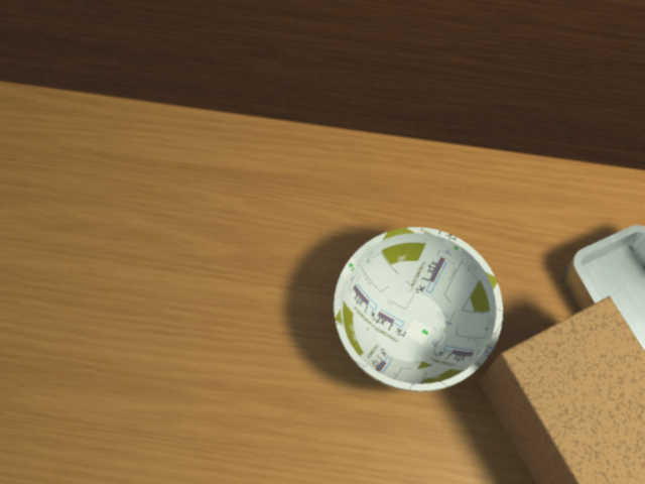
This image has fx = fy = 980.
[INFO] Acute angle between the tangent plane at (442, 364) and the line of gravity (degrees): 35
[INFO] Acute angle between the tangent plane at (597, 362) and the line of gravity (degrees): 90
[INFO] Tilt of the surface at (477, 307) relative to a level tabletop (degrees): 64
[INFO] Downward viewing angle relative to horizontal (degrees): 71
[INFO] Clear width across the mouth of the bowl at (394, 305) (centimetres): 9.5
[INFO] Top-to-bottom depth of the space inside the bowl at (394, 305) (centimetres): 5.1
